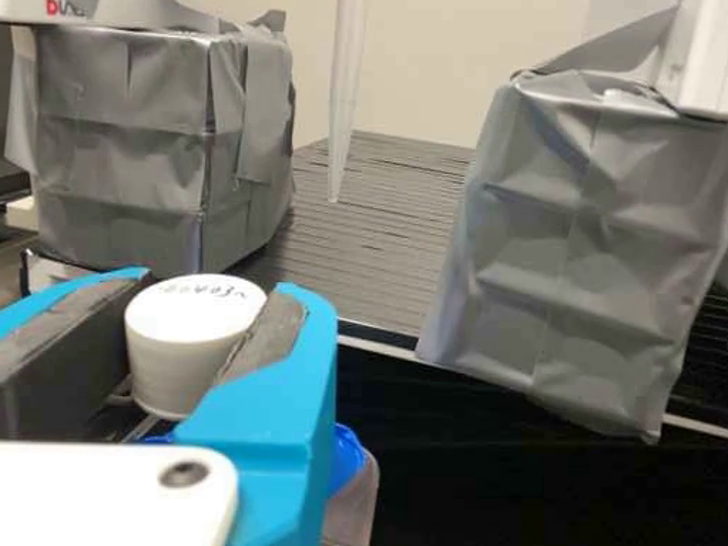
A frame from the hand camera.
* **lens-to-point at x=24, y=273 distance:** 13.0 in.
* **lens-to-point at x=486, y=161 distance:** 8.3 in.
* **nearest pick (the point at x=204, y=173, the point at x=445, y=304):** The point at x=445, y=304.
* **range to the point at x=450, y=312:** 9.3 in.
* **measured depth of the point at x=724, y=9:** 6.9 in.
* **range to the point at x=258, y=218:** 13.2 in.
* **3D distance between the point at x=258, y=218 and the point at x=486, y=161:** 6.3 in.
